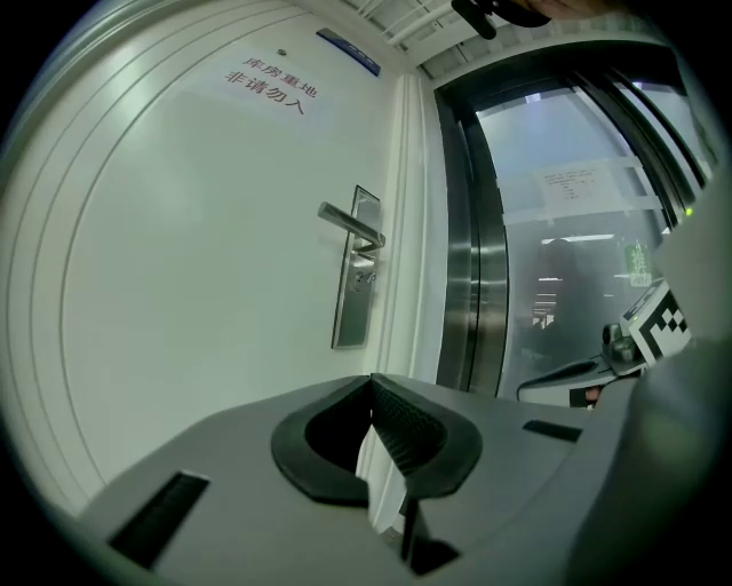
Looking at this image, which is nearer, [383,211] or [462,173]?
[383,211]

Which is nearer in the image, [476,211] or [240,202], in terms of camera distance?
[240,202]

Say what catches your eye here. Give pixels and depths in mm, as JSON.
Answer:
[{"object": "lock plate", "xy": [356, 271], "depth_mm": 321}]

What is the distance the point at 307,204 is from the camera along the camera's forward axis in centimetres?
26.2

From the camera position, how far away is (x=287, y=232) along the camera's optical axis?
0.242 meters

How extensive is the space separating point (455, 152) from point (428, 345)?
85.1 centimetres

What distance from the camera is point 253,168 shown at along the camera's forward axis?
0.653 ft

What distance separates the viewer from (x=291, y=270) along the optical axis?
247mm

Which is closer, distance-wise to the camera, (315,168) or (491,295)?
(315,168)

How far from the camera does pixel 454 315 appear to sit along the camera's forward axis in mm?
518

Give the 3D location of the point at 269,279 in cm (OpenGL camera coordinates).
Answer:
(-13.9, 1.8, -22.5)

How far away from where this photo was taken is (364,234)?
10.38 inches

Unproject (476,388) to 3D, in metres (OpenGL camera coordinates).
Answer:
(0.382, -0.339, -0.502)

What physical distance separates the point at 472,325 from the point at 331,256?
0.521 m

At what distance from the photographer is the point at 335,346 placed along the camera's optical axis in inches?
11.55

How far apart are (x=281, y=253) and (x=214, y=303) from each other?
0.380 feet

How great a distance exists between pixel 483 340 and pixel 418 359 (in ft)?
1.044

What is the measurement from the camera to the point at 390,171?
39.4 cm
